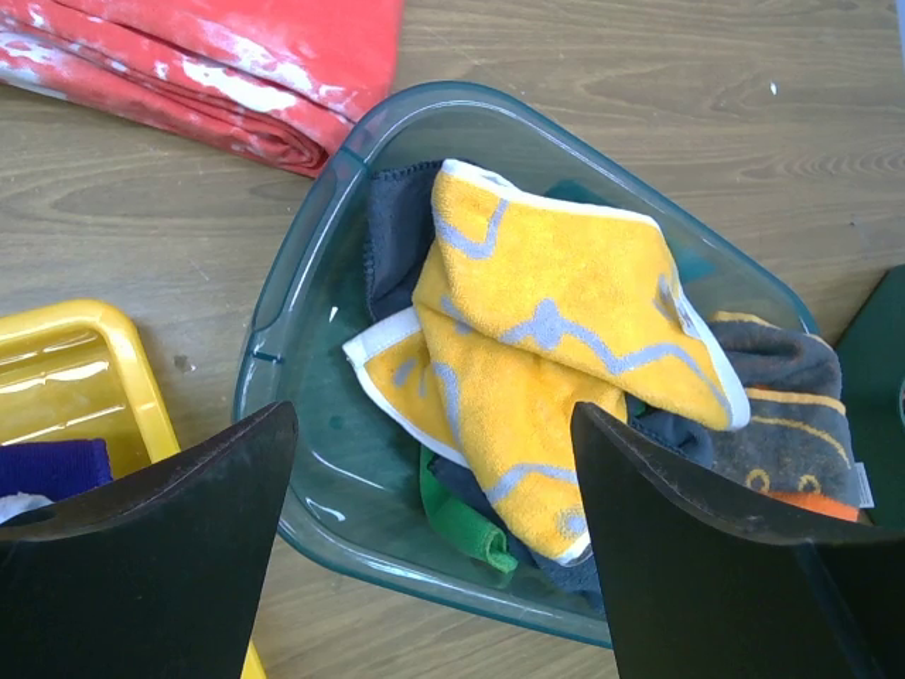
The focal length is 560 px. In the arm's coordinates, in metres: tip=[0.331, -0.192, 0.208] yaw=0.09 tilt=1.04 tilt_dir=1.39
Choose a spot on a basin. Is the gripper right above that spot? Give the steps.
Basin: at (318, 439)
Spot straight below the gripper: (309, 409)
Offset right in the image ≈ 0.006 m
Offset up in the image ≈ -0.018 m
Image right, in the arm's axes = (cos(yaw), sin(yaw)) = (cos(0.09), sin(0.09)) = (0.996, 0.090)
Image up, in the arm's axes = (-sin(yaw), cos(yaw)) = (-0.090, 0.996)
Move = offset right × image right + offset up × image up = 0.006 × (0.996, 0.090) + (-0.018) × (-0.090, 0.996) = (0.008, -0.017) m
New position = tip + move = (0.331, -0.192) + (0.008, -0.017) = (0.339, -0.209) m
Distance to move = √(0.008² + (-0.017)²) = 0.019 m
Lined up (within 0.02 m)? 0.019 < 0.02, so yes
